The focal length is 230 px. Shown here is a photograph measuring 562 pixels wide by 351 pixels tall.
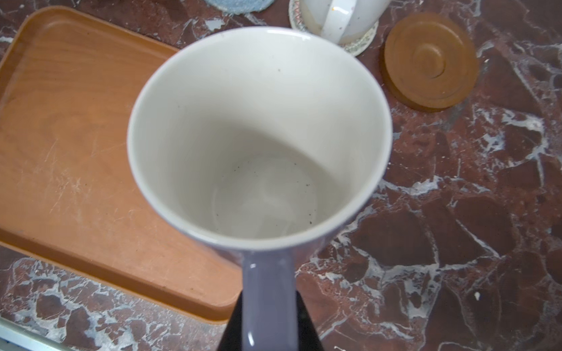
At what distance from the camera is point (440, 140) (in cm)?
26.8

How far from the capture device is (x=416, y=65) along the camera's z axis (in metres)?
0.266

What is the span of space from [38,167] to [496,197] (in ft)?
1.580

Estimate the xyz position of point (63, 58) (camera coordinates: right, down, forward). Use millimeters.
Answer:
(-231, -116, 224)

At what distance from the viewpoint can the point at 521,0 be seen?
0.997 ft

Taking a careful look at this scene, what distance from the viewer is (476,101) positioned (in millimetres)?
279

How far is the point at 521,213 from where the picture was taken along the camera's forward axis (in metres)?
0.269

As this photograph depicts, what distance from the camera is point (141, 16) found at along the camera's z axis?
0.796 feet

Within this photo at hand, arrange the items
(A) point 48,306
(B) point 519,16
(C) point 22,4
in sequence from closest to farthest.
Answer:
(A) point 48,306 < (C) point 22,4 < (B) point 519,16

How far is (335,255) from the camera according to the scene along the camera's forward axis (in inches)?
9.38

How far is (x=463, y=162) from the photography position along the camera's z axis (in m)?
0.268

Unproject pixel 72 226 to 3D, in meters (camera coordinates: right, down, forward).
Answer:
(-0.201, 0.046, 0.206)

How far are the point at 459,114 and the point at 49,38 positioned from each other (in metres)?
0.461

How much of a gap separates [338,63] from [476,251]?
0.906 ft

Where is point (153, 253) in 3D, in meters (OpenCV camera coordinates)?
(-0.124, 0.070, 0.213)

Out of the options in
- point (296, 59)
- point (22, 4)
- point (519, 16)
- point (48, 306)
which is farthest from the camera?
point (519, 16)

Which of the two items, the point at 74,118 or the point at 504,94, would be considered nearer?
the point at 74,118

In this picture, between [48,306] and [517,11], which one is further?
[517,11]

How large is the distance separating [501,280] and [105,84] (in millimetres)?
460

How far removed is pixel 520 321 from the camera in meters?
0.254

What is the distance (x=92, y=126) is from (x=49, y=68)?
7.8 centimetres

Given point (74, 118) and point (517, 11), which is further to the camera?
point (517, 11)

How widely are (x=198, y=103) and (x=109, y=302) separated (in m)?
0.219
